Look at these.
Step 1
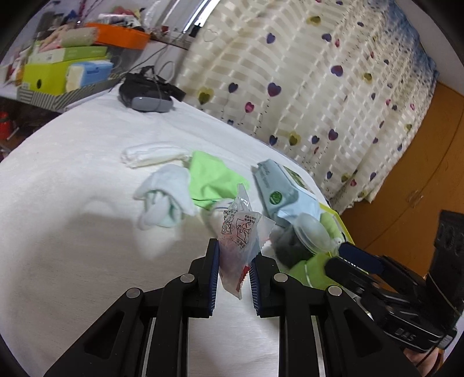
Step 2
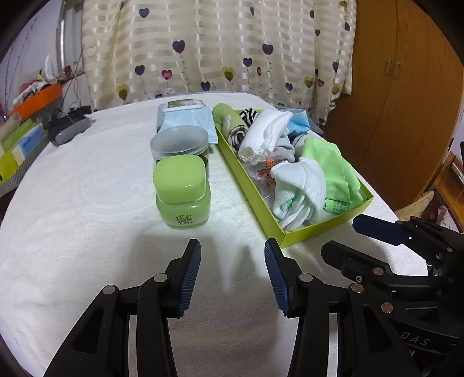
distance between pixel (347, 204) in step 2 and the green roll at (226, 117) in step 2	8.2 in
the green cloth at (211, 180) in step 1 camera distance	9.6 in
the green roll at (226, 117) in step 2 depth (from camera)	10.1 in
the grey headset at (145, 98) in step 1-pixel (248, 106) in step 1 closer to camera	the grey headset at (145, 98) in step 1
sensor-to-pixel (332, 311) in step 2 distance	2.4 in
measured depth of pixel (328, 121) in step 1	28.1 in
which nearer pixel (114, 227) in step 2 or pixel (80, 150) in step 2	pixel (114, 227) in step 2
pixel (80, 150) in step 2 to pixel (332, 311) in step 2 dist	18.3 in
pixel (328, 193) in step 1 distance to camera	41.1 in
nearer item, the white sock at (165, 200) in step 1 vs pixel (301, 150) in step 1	the white sock at (165, 200) in step 1
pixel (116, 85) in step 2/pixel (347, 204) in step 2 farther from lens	pixel (116, 85) in step 2
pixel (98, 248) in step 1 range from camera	4.9 in
